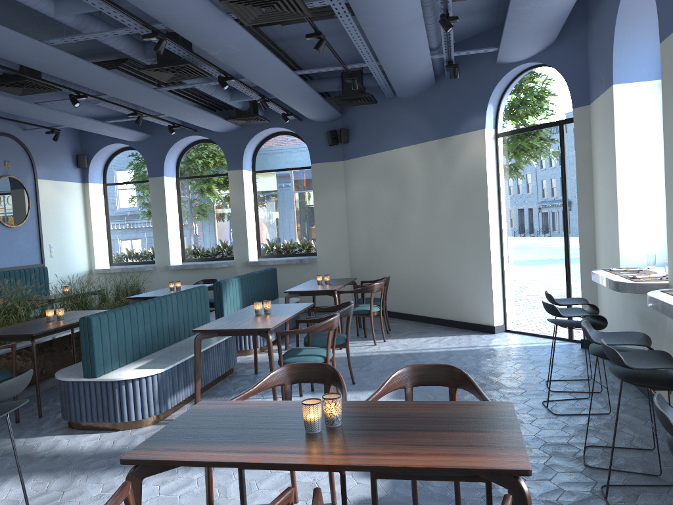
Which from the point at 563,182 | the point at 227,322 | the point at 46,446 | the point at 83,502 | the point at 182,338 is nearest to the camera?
the point at 83,502

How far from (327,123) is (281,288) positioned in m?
3.09

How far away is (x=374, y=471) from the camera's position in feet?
6.34

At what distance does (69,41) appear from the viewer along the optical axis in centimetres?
562

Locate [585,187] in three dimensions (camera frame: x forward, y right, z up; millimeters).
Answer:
(6405, 2741, 719)

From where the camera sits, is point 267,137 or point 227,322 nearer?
point 227,322

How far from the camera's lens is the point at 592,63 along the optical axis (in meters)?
6.07

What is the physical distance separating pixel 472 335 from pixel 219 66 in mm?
5100

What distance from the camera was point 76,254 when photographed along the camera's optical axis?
1110 centimetres

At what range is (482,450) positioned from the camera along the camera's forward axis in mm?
1999

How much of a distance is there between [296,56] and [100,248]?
615 cm

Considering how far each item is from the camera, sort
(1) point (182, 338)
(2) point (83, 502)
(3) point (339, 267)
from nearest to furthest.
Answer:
1. (2) point (83, 502)
2. (1) point (182, 338)
3. (3) point (339, 267)

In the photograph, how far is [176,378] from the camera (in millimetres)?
5111

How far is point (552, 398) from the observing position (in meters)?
4.88

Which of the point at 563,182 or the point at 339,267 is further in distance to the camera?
the point at 339,267

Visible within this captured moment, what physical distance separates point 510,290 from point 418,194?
79.9 inches

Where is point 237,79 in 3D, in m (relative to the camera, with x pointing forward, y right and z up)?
(7.39, -1.25, 2.19)

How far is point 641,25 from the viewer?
5134 millimetres

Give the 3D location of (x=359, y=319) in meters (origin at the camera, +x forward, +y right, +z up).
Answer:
(8.70, 0.34, -1.01)

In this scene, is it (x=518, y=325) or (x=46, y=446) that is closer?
(x=46, y=446)

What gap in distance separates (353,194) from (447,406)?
7.84 m

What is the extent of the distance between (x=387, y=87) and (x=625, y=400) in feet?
17.6

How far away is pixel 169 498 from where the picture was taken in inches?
136
